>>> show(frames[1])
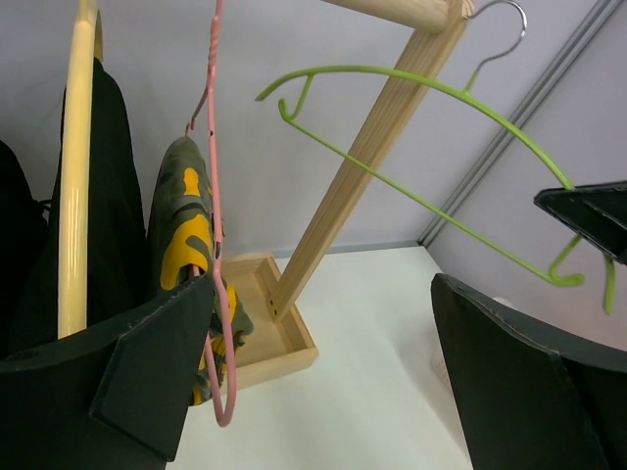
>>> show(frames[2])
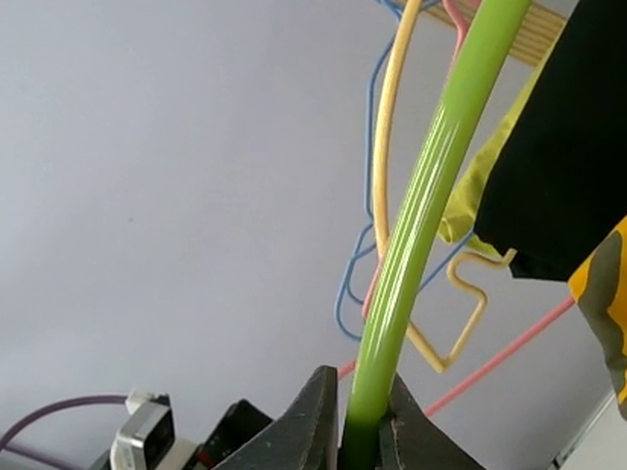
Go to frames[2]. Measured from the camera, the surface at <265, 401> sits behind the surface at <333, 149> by 124 mm.
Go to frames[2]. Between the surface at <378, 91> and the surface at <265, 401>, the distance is 439 mm.
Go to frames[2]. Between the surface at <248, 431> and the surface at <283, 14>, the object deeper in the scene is the surface at <283, 14>.
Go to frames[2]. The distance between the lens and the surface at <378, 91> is 670 mm.
